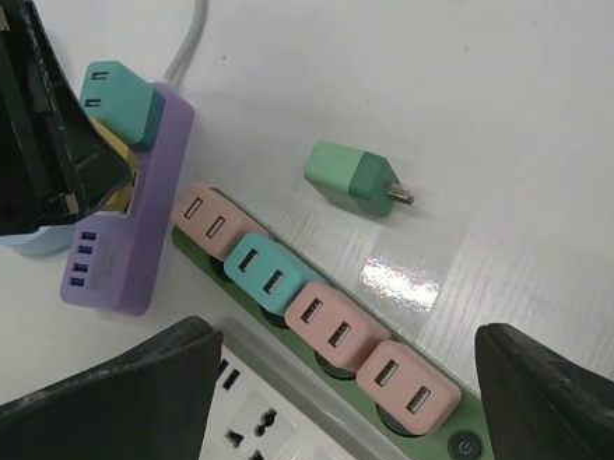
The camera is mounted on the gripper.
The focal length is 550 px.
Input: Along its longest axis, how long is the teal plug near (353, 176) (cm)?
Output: Roughly 6.5 cm.
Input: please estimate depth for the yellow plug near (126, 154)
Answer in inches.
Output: It's roughly 13.2 in from the lens.
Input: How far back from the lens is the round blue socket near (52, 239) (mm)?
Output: 385 mm from the camera.
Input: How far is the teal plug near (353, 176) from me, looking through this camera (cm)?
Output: The camera is 30.5 cm from the teal plug near (353, 176).
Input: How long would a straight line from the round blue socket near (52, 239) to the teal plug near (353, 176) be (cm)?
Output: Somewhere around 22.9 cm.
